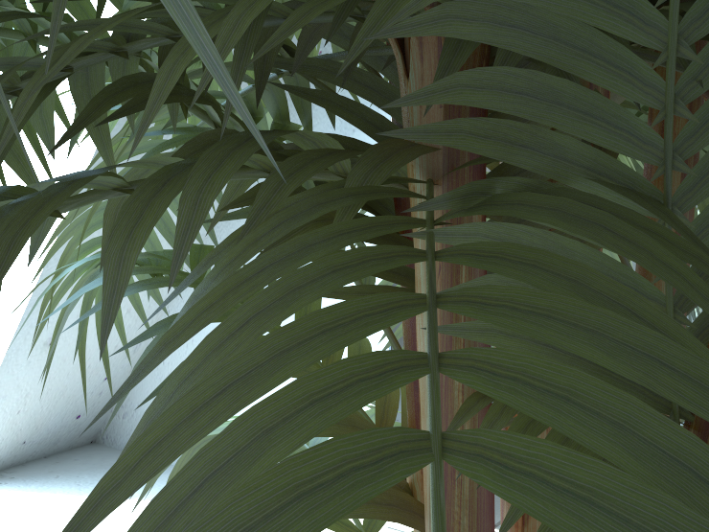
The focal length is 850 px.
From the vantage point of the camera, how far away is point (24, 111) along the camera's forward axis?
0.22 m

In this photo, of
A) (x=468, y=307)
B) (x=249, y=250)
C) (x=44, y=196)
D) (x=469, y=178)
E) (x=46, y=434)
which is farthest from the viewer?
(x=46, y=434)

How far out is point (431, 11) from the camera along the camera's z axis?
20cm

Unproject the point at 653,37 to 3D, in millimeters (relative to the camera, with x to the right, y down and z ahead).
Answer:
(77, -59, 218)

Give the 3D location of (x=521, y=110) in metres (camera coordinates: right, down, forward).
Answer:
(0.05, -0.04, 0.24)

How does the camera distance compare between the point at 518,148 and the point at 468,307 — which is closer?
the point at 468,307

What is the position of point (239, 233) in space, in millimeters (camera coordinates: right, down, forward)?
(-36, -10, 267)

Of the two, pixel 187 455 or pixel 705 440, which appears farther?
pixel 187 455

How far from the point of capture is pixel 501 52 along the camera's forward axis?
26cm

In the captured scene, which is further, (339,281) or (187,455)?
(187,455)

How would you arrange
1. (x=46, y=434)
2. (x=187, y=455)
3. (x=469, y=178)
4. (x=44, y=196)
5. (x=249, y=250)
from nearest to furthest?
(x=249, y=250)
(x=44, y=196)
(x=469, y=178)
(x=187, y=455)
(x=46, y=434)

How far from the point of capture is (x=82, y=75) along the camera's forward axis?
13.0 inches

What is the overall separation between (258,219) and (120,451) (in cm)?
227

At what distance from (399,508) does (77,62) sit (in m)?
0.23

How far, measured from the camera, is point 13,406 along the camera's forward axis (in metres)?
2.08

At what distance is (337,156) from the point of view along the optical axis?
0.95ft

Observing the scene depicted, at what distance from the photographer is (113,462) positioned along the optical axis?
229 cm

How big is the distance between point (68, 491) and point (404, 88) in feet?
6.59

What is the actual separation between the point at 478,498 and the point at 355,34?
184mm

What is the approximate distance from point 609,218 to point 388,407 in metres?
0.23

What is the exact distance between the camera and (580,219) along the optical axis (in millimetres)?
221

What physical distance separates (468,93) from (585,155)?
1.8 inches

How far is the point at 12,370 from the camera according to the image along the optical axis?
6.48 ft
